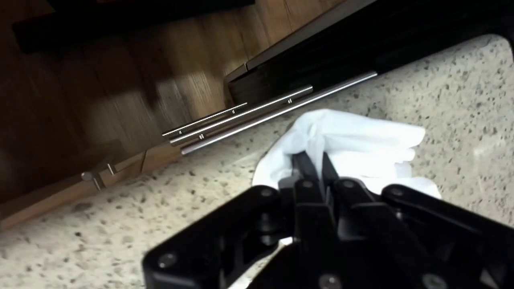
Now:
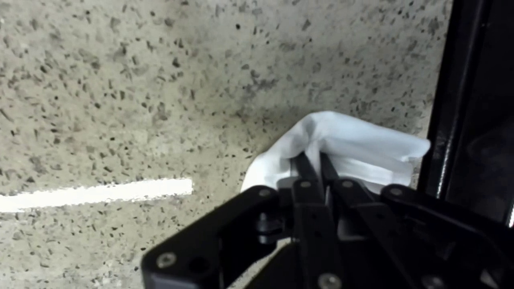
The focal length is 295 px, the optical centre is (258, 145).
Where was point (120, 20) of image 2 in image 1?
hidden
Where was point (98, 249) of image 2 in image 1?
out of view
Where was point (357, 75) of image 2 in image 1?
[492, 184]
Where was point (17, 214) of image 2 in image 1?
out of view
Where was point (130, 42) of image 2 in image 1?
hidden
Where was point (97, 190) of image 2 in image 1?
out of view
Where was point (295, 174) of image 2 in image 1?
moved
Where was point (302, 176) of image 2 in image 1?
on the gripper
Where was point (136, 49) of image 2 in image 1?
hidden
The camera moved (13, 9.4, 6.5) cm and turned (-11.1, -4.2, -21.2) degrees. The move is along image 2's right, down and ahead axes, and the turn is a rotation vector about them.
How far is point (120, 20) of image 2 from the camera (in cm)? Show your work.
Same point in image 1: hidden, so can't triangulate
Depth ~ 13.2 cm
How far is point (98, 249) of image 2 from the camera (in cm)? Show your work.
Same point in image 1: out of view, so can't triangulate
Depth ~ 16.8 cm
